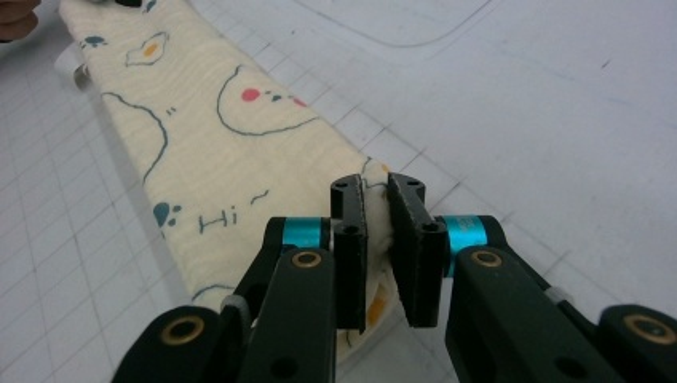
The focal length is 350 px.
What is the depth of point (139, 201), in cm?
16.9
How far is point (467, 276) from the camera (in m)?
0.06
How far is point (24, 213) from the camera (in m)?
0.19
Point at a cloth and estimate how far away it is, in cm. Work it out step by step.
Pixel: (238, 155)
Endpoints: (151, 203), (325, 123)
Apparent size = √((325 − 151)² + (203 − 123)²) = 192 px
Real size ≈ 7.5 cm
Distance = focal length × real size ÷ apparent size = 350 × 7.5 ÷ 192 = 13.7 cm
